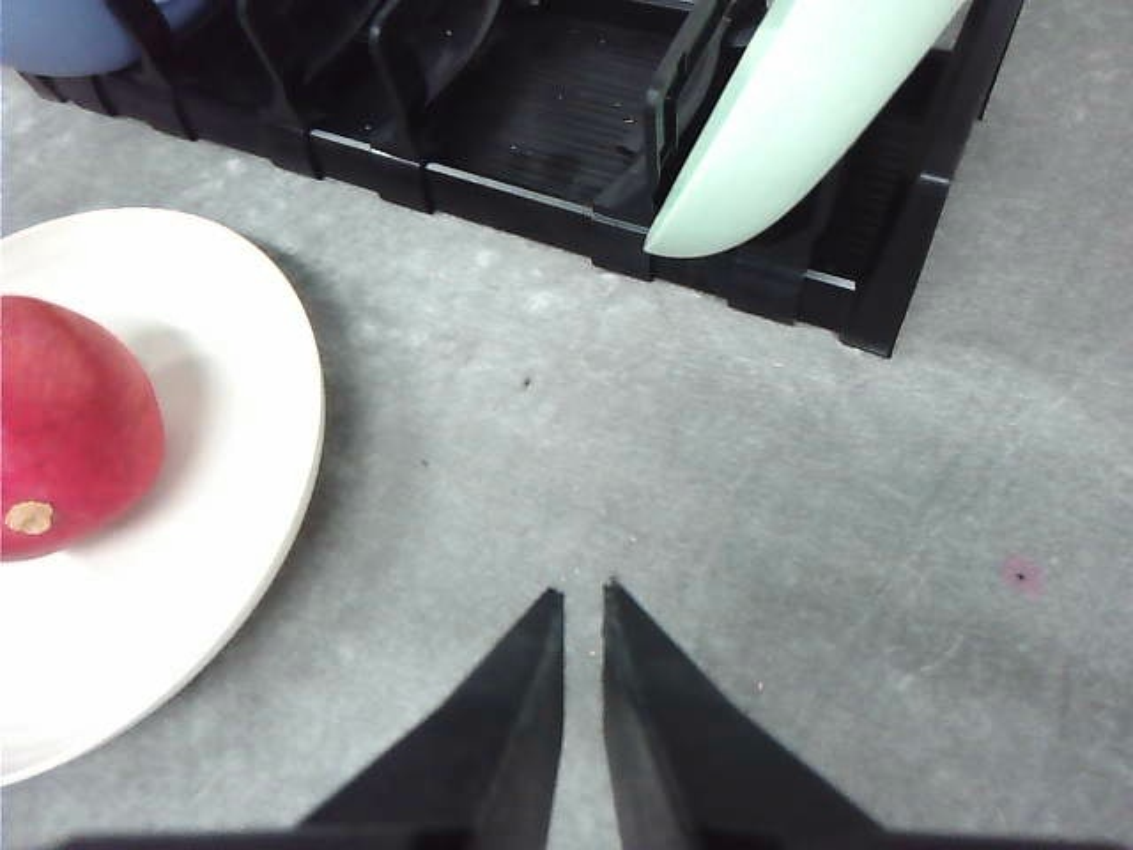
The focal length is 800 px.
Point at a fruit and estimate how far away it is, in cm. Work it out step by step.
Position in the image: (66, 427)
Opposite edges: (83, 316), (83, 540)
Size in the image = 540 - 316 = 224 px
True size ≈ 6.8 cm
Depth = focal length · true size / size in the image = 800 · 6.8 / 224 = 24.3 cm
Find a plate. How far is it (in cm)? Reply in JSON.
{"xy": [248, 441], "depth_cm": 27.6}
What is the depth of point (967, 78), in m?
0.198
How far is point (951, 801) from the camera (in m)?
0.199
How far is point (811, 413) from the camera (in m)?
0.249
